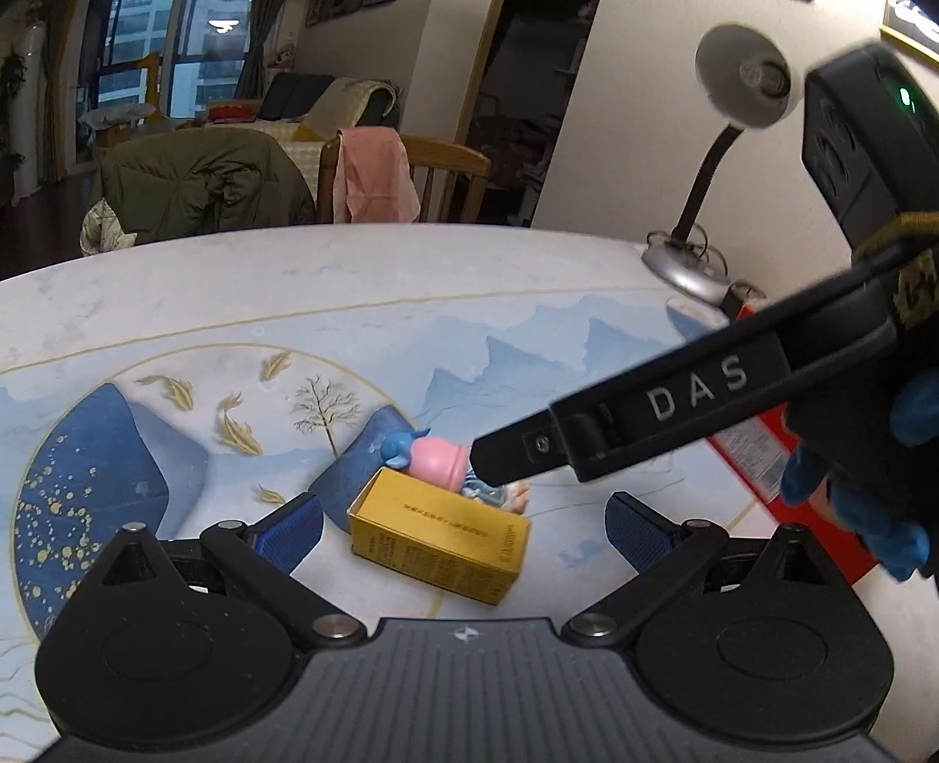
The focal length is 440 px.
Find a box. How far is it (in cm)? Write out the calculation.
Location: (458, 544)
Opposite edges: (352, 505), (521, 566)
Size in pixels = sqrt((521 - 352)**2 + (566 - 505)**2) = 180 px
Physical size ~ 7.4 cm
Depth = focal length * physical size / size in pixels = 440 * 7.4 / 180 = 18.1 cm
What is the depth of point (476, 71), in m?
1.717
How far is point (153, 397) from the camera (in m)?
0.225
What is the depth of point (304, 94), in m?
2.455
